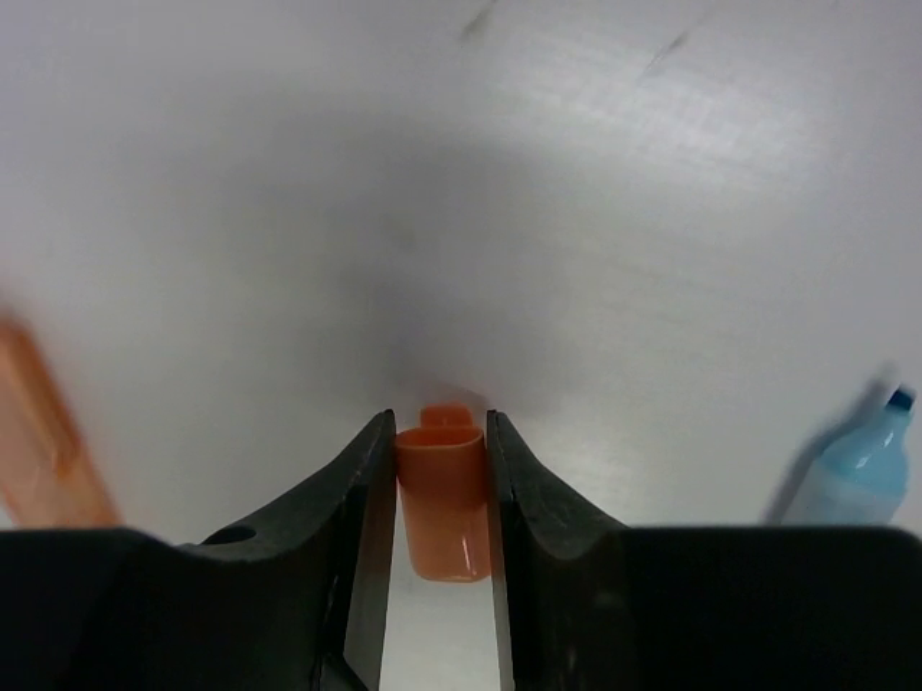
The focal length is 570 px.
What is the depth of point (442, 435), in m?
0.14
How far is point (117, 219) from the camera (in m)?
0.14
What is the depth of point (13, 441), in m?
0.15
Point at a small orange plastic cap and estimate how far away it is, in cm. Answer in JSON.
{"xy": [442, 504], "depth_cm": 13.7}
